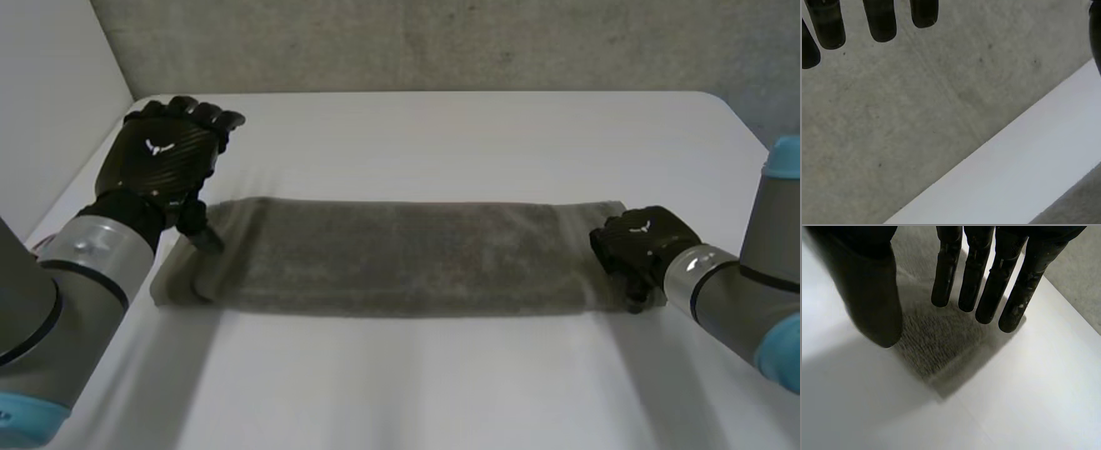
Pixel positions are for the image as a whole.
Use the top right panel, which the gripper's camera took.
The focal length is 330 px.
Can you tell how far pixel [1044, 51] is from the camera? I need it in millimetres. Roughly is fine. Spell it out. seven hundred eighty-five millimetres
Can you tell how far pixel [1055, 37] is from the camera? I need it in millimetres. Roughly is fine. Spell it out. seven hundred ninety-five millimetres
Can you tell how far pixel [1003, 2] is from the camera? I need it in millimetres. Roughly is fine. Spell it out. seven hundred fifty-two millimetres
Can you tell how far pixel [1013, 169] is from the camera? I need it in millimetres. Roughly is fine. Spell it out. five hundred twenty-two millimetres
Can you tell how far pixel [1071, 59] is from the camera? I need it in millimetres. Roughly is fine. Spell it out. eight hundred nine millimetres
Can you tell how far pixel [950, 1] is from the camera? I need it in millimetres. Roughly is fine. Spell it out. seven hundred ten millimetres
Distance of pixel [1078, 102] from the lens? I need it in millimetres. Roughly is fine. Spell it out. six hundred twenty-six millimetres
